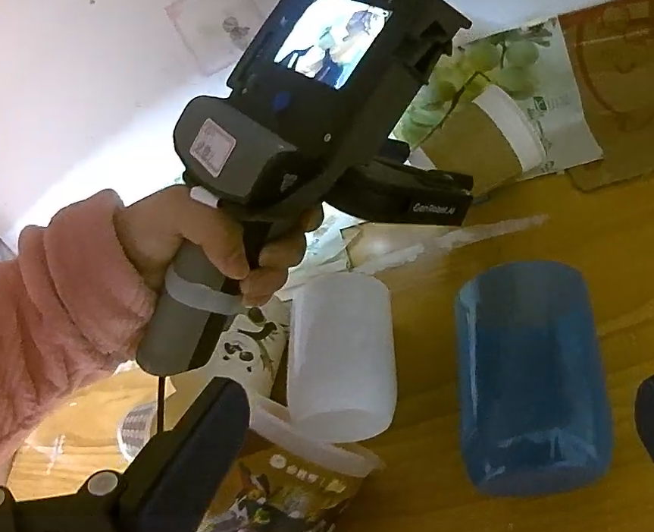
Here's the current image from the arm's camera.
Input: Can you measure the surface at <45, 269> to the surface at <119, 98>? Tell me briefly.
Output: About 9.3 inches apart.
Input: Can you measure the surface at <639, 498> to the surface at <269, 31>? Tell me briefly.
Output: About 11.5 inches apart.
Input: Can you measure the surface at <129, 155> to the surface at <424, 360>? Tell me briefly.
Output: About 13.5 inches apart.
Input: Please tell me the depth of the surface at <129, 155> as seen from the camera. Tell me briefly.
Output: About 16.9 inches from the camera.
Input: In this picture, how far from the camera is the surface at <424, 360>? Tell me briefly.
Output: 10.9 inches or so.
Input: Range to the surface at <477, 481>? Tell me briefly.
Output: Around 6.8 inches.
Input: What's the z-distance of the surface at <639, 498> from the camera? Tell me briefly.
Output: Around 6.1 inches.
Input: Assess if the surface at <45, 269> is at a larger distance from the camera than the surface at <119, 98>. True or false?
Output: false
